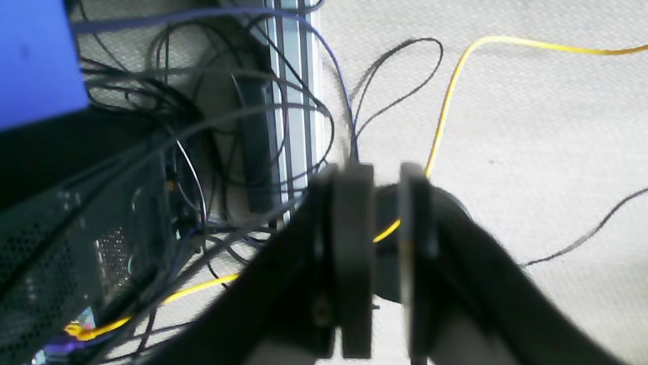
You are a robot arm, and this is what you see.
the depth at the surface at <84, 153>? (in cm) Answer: The surface at <84, 153> sits about 54.6 centimetres away.
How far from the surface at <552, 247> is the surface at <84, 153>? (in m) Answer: Roughly 0.662 metres in a straight line.
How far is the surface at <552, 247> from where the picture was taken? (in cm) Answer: 70.1 centimetres, roughly.
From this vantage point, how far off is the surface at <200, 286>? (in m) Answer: The camera is 0.752 metres from the surface at <200, 286>.
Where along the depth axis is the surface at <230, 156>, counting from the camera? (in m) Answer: About 0.712 metres from the camera.
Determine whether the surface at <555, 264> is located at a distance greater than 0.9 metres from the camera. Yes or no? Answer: no
